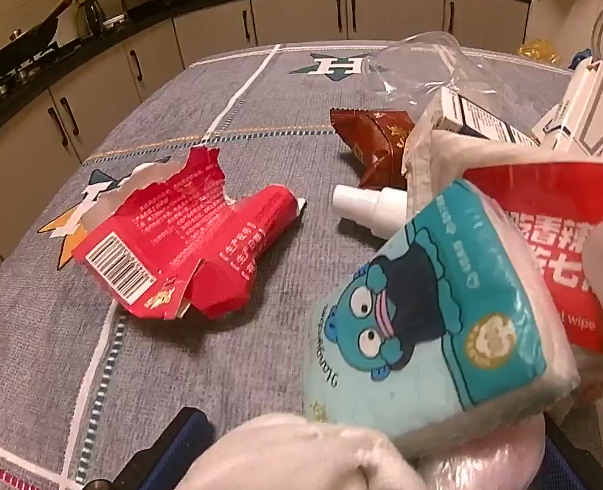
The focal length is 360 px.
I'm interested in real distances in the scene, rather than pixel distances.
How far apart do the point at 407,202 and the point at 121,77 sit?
50.82 inches

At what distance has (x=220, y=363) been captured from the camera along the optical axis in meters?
0.12

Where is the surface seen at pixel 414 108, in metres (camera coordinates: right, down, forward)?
(0.084, -0.110, 0.260)

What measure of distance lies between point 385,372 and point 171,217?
0.13 m

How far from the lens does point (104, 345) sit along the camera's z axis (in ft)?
0.46

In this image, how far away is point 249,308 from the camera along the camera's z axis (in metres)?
0.14

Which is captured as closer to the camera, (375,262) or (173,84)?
(375,262)

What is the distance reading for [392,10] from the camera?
1.14 metres

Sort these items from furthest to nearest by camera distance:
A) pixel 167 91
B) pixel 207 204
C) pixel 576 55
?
pixel 576 55
pixel 167 91
pixel 207 204

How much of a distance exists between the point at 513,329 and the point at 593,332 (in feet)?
0.07

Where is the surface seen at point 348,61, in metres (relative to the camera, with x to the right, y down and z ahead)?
(0.043, -0.208, 0.365)

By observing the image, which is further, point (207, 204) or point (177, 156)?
point (177, 156)

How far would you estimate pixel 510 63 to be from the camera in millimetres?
365

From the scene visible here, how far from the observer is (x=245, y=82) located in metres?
0.35

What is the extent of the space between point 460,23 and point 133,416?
1.51m

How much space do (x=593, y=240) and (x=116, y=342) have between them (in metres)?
0.17

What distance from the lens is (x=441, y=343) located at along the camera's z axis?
66 mm

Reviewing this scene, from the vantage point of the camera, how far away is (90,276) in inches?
6.76

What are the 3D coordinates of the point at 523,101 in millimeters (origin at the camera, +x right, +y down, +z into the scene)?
(196, -145, 272)

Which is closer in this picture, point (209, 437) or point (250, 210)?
point (209, 437)

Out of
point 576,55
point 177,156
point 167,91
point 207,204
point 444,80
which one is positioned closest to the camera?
point 207,204

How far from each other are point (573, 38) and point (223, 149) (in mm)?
1089

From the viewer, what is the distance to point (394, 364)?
2.95 inches
